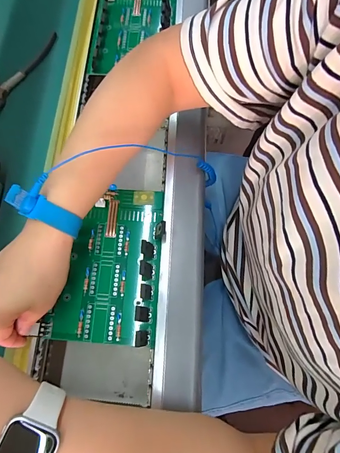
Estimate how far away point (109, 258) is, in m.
0.332
